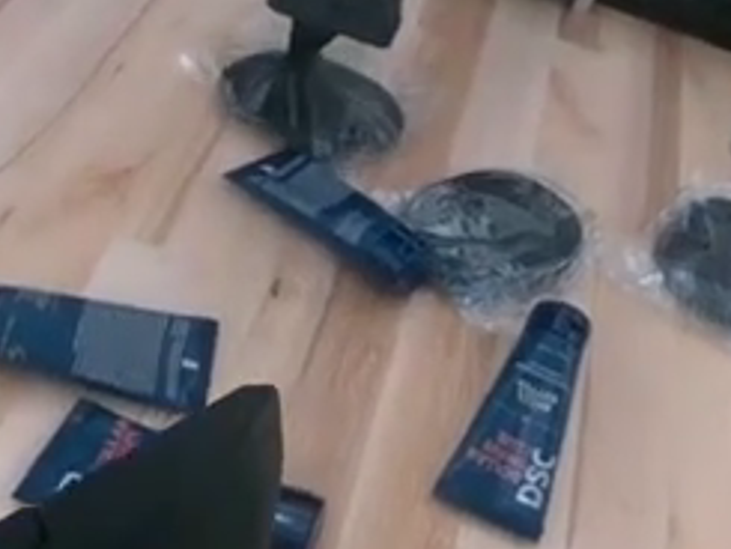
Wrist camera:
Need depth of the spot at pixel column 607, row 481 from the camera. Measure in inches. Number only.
16.1

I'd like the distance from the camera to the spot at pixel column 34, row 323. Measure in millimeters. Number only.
376

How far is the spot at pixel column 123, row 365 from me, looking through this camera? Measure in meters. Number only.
0.384

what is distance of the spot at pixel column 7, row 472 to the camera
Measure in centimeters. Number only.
36.2

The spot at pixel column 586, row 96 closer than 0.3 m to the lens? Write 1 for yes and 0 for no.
0

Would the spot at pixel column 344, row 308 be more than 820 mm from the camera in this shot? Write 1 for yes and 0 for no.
0

